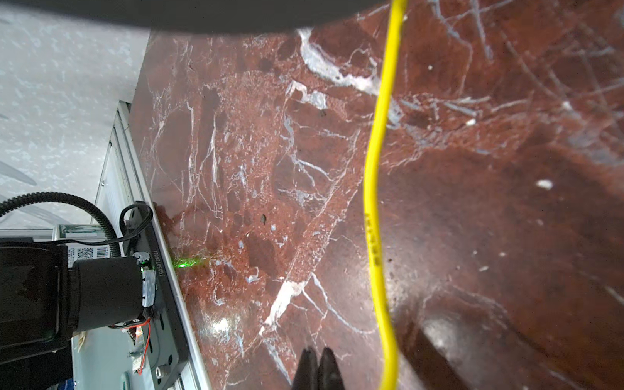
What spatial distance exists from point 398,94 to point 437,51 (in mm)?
20

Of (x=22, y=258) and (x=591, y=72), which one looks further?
(x=22, y=258)

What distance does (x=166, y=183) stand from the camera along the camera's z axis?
29.1 cm

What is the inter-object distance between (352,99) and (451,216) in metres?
0.072

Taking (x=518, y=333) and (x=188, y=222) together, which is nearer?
(x=518, y=333)

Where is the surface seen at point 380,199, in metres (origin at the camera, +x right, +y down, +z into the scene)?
(0.031, 0.002, 0.120)

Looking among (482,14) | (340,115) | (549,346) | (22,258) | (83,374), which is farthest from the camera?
(83,374)

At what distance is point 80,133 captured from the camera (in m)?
0.452

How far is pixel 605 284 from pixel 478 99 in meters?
0.065

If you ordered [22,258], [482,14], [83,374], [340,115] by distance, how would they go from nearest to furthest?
[482,14], [340,115], [22,258], [83,374]

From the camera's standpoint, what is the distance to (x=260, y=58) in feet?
0.627

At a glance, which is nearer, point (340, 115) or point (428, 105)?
point (428, 105)

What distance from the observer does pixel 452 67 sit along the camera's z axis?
10.5cm

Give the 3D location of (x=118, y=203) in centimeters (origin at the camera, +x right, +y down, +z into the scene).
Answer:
(-29.8, 1.3, 40.5)

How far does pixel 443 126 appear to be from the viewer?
10.5 centimetres

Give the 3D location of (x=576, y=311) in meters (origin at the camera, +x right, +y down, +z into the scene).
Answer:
(0.078, 0.032, 0.075)

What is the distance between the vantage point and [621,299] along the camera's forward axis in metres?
0.070

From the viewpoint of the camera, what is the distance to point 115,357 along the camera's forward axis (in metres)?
0.367

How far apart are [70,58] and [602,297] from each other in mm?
575

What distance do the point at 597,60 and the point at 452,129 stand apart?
0.040 m

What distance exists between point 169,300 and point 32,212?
450 millimetres

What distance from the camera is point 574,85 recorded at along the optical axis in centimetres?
8.1

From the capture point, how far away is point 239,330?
0.182 m
